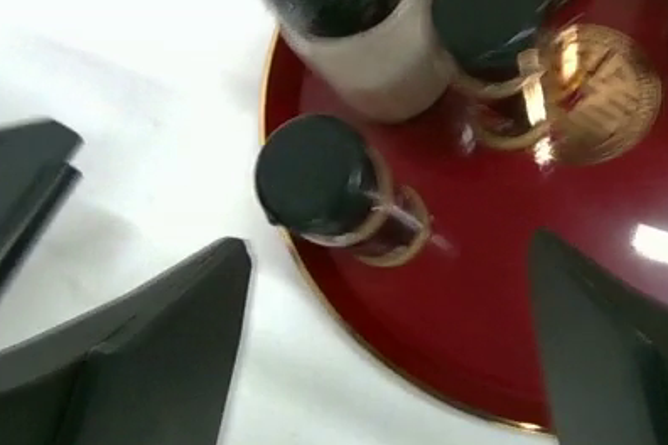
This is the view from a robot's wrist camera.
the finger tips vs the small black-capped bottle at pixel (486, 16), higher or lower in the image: Lower
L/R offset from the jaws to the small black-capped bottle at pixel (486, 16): 0.031 m right
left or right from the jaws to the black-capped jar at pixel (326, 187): Left
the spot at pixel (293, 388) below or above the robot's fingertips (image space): Below
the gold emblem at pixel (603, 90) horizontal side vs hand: Right
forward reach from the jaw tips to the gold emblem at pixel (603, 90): 0.145 m
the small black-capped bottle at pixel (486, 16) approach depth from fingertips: 0.096 m
